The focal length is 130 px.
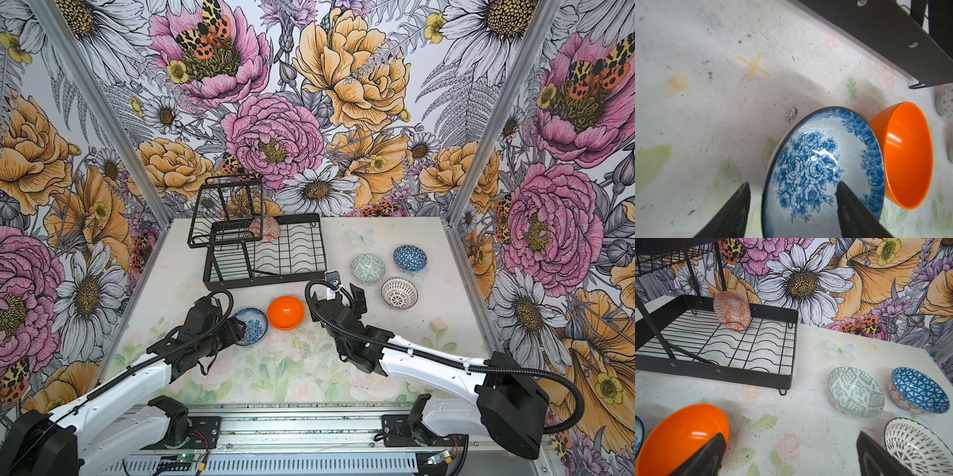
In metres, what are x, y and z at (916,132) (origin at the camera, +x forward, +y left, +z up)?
(0.183, -0.169, -0.017)

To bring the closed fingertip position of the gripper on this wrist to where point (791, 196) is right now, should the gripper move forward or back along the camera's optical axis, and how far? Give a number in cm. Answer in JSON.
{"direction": "forward", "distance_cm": 3.3}

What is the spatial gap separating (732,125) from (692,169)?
1.70 inches

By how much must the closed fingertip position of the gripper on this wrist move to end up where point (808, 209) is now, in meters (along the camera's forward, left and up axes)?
(0.037, -0.014, -0.036)

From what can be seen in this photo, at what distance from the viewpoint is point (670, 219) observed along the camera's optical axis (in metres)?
0.101

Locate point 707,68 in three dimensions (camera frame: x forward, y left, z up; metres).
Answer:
(0.114, 0.074, 0.041)

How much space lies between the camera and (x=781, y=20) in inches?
5.79

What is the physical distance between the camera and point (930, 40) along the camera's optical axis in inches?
5.94

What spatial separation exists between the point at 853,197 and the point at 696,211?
0.390ft

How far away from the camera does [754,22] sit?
5.25 inches

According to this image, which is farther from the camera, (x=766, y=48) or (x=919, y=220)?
(x=919, y=220)

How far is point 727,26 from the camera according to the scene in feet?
0.400

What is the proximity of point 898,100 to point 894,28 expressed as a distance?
0.149 metres

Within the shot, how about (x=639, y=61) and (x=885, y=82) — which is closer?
(x=639, y=61)

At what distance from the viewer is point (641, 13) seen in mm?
97

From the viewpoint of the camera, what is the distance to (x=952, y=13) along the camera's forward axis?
24.6cm

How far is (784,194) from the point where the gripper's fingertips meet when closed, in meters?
0.034

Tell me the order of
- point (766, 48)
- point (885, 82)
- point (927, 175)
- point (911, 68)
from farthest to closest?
point (885, 82) → point (911, 68) → point (927, 175) → point (766, 48)

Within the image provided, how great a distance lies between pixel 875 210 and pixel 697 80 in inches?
7.48

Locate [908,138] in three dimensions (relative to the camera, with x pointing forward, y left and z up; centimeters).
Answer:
(19.0, -16.3, -2.5)

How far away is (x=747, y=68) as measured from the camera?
0.129m

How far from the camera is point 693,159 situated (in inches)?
4.27

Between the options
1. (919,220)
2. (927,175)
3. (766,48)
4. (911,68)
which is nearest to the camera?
(766,48)

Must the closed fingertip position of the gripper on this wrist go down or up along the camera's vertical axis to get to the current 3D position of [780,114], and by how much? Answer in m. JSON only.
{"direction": "up", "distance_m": 0.053}

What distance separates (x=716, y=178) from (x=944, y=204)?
0.498 m

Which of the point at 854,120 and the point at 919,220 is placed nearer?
the point at 854,120
